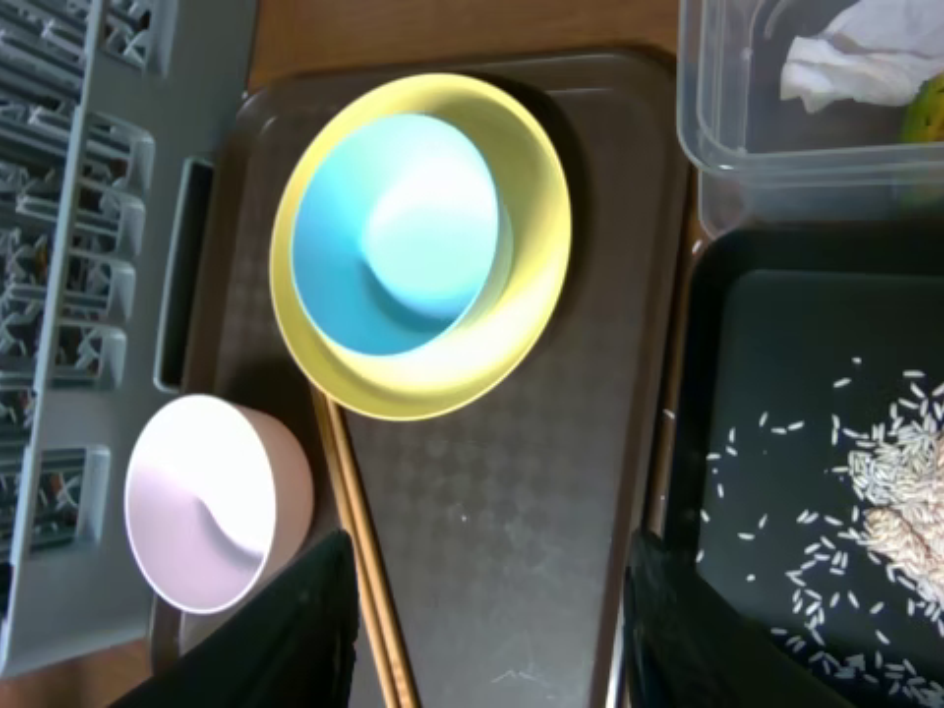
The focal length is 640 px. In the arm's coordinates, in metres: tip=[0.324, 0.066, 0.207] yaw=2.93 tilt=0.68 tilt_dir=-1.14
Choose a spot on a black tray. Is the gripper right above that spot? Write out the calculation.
Black tray: pixel (809, 297)
Spot straight below the gripper: (686, 473)
Gap right in the picture ≈ 0.051 m
Gap up in the picture ≈ 0.075 m
Picture right, in the arm's axes = (cos(yaw), sin(yaw)) = (cos(2.93), sin(2.93)) = (-0.978, 0.210)
Picture up, in the arm's axes = (-sin(yaw), cos(yaw)) = (-0.210, -0.978)
Move = gap right · picture right + gap up · picture up = 0.051 · (-0.978, 0.210) + 0.075 · (-0.210, -0.978) = (-0.066, -0.063) m
Goal = tip + move = (0.324, 0.066) + (-0.066, -0.063) = (0.258, 0.003) m
Distance to move = √((-0.066)² + (-0.063)²) = 0.091 m
Lined up (within 0.02 m)? 0.091 ≥ 0.02, so no
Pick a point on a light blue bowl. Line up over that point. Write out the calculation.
Light blue bowl: pixel (402, 246)
Spot straight below the gripper: (686, 473)
Gap right in the picture ≈ -0.150 m
Gap up in the picture ≈ 0.116 m
Picture right, in the arm's axes = (cos(yaw), sin(yaw)) = (cos(2.93), sin(2.93)) = (-0.978, 0.210)
Picture up, in the arm's axes = (-sin(yaw), cos(yaw)) = (-0.210, -0.978)
Move = gap right · picture right + gap up · picture up = -0.150 · (-0.978, 0.210) + 0.116 · (-0.210, -0.978) = (0.122, -0.145) m
Goal = tip + move = (0.324, 0.066) + (0.122, -0.145) = (0.446, -0.079) m
Distance to move = √(0.122² + (-0.145)²) = 0.189 m
Lined up before moving (within 0.02 m)? 0.189 ≥ 0.02, so no
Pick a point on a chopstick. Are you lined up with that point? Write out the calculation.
Chopstick: pixel (345, 480)
Spot straight below the gripper: (686, 473)
Gap right in the picture ≈ -0.188 m
Gap up in the picture ≈ -0.014 m
Picture right, in the arm's axes = (cos(yaw), sin(yaw)) = (cos(2.93), sin(2.93)) = (-0.978, 0.210)
Picture up, in the arm's axes = (-sin(yaw), cos(yaw)) = (-0.210, -0.978)
Move = gap right · picture right + gap up · picture up = -0.188 · (-0.978, 0.210) + (-0.014) · (-0.210, -0.978) = (0.187, -0.026) m
Goal = tip + move = (0.324, 0.066) + (0.187, -0.026) = (0.511, 0.040) m
Distance to move = √(0.187² + (-0.026)²) = 0.189 m
Lined up (within 0.02 m)? 0.189 ≥ 0.02, so no
